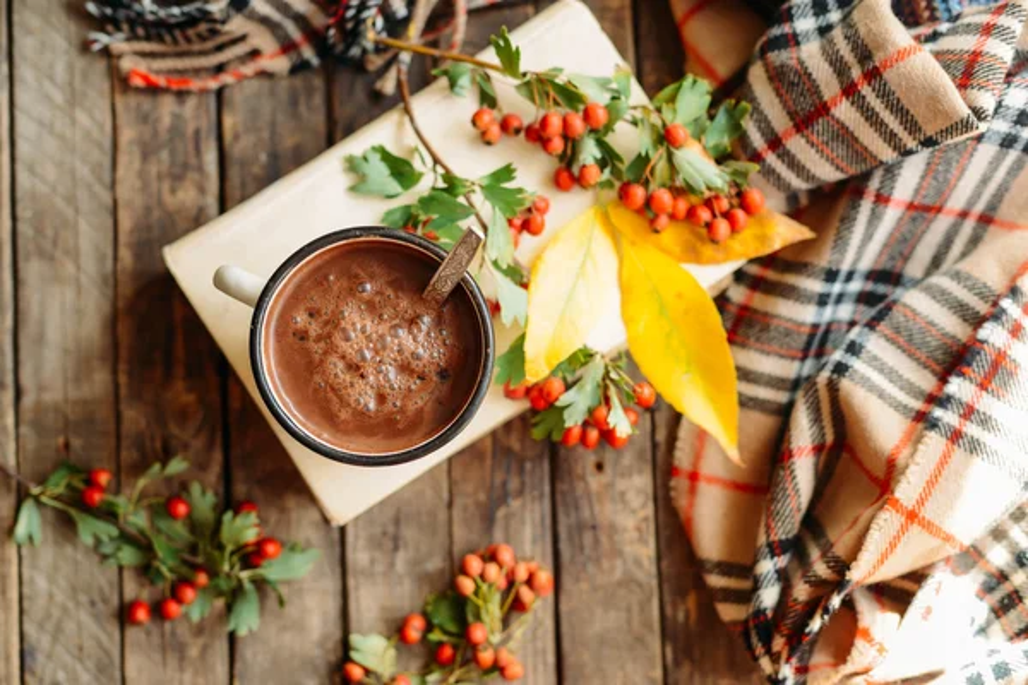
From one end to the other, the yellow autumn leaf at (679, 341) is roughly 10 centimetres.
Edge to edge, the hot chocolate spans 7 centimetres.
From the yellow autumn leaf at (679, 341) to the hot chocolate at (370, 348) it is 13 centimetres.
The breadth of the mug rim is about 8 centimetres.
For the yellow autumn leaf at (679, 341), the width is 4 centimetres.
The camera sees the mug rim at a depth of 51 centimetres.
